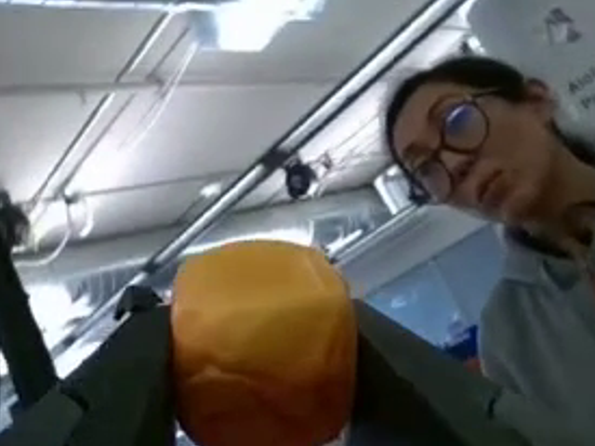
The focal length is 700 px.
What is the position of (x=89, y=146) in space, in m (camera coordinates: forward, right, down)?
(3.498, -1.076, -0.396)

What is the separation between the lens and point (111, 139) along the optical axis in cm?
357.0

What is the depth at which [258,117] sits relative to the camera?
412.0 cm

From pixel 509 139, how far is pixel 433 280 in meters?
4.095

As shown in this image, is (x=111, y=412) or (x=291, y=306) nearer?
(x=111, y=412)

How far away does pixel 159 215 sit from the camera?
14.800ft

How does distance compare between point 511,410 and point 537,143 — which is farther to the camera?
point 537,143

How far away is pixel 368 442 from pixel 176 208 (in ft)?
14.849

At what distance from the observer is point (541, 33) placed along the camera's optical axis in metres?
2.967

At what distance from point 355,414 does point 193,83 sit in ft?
11.627

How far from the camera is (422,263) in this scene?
4.762m

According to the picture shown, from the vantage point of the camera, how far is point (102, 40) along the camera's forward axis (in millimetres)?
2954

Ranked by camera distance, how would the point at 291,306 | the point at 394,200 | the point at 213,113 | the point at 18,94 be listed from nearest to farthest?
the point at 291,306 → the point at 18,94 → the point at 213,113 → the point at 394,200

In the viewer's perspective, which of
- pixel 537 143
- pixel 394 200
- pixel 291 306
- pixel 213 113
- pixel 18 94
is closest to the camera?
pixel 291 306

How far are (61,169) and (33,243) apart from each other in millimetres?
565

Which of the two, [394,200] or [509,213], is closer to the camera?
[509,213]

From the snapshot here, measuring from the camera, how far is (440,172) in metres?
0.684

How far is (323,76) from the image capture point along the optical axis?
13.403 feet

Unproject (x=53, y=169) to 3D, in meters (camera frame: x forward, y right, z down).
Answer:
(3.546, -1.291, -0.278)

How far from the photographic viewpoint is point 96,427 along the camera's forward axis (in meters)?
0.065

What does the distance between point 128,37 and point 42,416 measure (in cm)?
315.9

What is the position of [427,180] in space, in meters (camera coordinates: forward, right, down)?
(0.699, 0.121, -0.041)

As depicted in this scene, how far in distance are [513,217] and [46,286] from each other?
3834mm
